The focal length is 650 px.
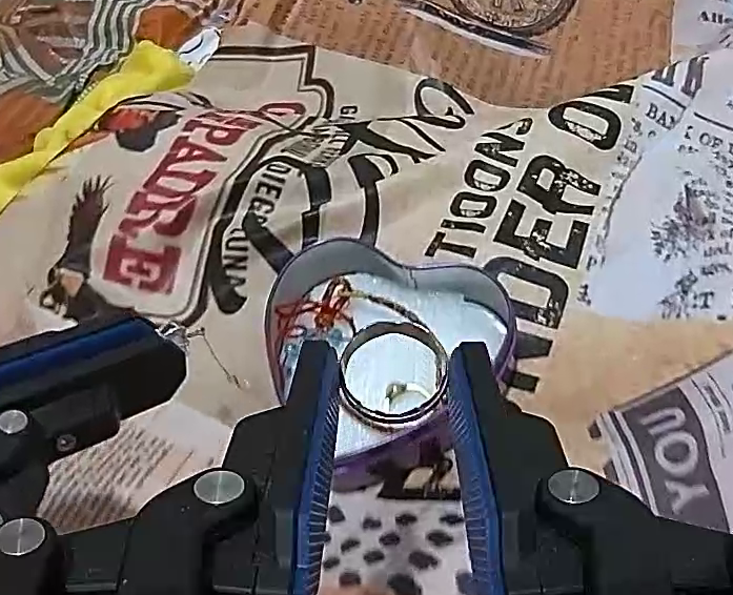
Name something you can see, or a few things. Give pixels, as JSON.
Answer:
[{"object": "silver ring", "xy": [392, 378]}]

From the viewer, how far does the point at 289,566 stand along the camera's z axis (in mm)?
71

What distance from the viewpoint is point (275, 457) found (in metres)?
0.089

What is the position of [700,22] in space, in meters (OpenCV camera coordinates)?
(0.285, -0.225, 0.461)

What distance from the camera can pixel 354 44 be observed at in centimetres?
46.9

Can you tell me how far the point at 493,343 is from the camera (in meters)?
0.243

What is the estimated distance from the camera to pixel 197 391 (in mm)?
281

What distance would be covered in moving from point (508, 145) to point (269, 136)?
0.440 feet

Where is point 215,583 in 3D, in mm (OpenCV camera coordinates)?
(-17, 33, 68)

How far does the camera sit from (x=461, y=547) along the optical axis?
192mm

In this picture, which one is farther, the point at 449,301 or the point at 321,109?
the point at 321,109

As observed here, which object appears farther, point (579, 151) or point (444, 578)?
point (579, 151)

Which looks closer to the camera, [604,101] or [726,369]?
[726,369]

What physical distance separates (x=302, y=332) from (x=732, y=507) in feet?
0.572

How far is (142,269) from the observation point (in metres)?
0.311

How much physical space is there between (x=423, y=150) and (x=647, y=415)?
0.219m

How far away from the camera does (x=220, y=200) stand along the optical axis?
0.320m

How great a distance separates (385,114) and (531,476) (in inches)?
15.77
